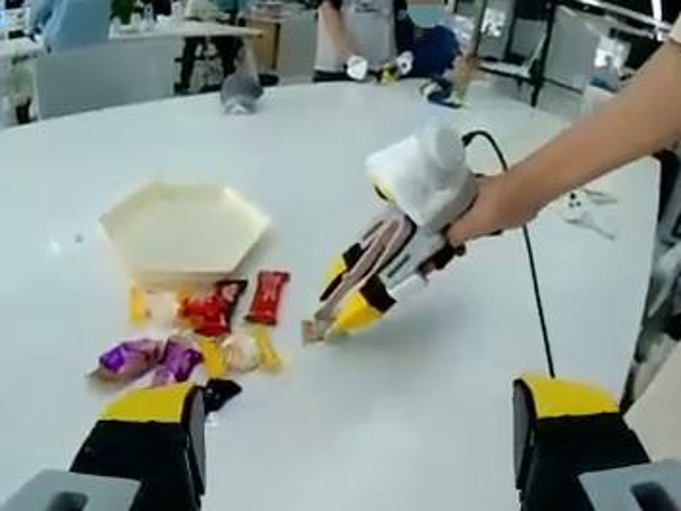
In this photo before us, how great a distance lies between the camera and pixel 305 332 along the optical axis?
40.2 cm

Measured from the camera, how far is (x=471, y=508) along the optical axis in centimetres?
26.4

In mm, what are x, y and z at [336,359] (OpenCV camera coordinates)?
(-4, 100, 383)

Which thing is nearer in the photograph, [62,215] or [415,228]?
[415,228]

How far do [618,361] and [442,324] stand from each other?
0.231 metres

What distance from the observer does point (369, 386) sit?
361mm

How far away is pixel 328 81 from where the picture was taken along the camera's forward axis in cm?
140.3

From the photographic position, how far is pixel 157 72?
3.634ft

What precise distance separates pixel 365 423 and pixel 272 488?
98 millimetres

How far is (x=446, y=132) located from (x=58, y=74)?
107.0cm

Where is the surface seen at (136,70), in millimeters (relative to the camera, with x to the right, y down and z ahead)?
(-632, -540, 1042)

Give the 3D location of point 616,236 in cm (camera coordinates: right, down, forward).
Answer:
(54.3, -1.9, 67.8)

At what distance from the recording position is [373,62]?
4.918 feet

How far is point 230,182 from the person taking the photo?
647 mm

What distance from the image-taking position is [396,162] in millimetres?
307

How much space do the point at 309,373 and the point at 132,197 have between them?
0.334 meters

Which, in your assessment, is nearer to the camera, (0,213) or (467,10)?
(0,213)

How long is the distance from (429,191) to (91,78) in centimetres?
108.4

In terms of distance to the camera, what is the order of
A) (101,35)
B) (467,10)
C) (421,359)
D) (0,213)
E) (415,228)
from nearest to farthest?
1. (415,228)
2. (421,359)
3. (0,213)
4. (101,35)
5. (467,10)

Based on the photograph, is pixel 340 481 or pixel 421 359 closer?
pixel 340 481

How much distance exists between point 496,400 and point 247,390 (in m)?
0.229

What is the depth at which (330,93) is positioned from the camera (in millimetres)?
1251

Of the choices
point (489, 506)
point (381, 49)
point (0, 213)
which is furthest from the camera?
point (381, 49)
